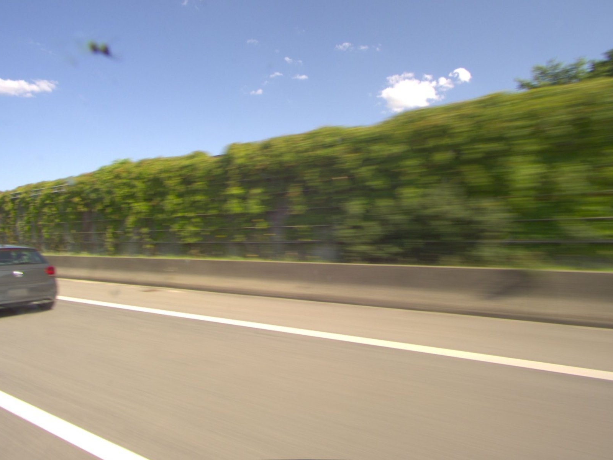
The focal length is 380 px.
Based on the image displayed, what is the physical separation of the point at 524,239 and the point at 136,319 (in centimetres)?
841

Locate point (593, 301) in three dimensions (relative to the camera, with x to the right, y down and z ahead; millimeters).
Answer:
(4892, 1174, 6432)

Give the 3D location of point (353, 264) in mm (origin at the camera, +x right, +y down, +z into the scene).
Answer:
(1110, 776, 8853)

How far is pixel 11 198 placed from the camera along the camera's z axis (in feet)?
71.5

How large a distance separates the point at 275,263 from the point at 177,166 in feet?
21.7

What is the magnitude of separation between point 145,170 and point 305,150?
758 centimetres

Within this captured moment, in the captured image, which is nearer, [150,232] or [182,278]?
[182,278]

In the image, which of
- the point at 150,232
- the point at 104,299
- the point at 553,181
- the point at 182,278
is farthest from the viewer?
the point at 150,232

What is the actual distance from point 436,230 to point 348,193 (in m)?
2.70

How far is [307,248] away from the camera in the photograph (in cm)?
1165

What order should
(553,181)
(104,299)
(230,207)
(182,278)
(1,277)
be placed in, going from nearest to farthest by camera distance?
(1,277)
(553,181)
(104,299)
(182,278)
(230,207)

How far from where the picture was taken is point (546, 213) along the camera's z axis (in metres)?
8.29

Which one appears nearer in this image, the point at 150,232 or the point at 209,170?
the point at 209,170

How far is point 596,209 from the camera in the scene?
780cm

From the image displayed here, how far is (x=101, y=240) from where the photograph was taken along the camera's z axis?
57.7 feet

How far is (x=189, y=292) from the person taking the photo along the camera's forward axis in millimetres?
10788

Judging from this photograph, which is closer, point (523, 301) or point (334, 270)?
point (523, 301)

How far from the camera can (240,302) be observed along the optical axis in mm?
9003

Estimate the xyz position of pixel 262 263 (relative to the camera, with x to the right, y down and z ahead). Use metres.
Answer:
(-1.20, 0.88, 10.21)

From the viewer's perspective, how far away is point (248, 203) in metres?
12.5

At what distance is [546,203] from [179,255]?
40.2 ft

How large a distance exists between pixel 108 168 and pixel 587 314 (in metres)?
17.5

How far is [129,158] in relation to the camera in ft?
54.5
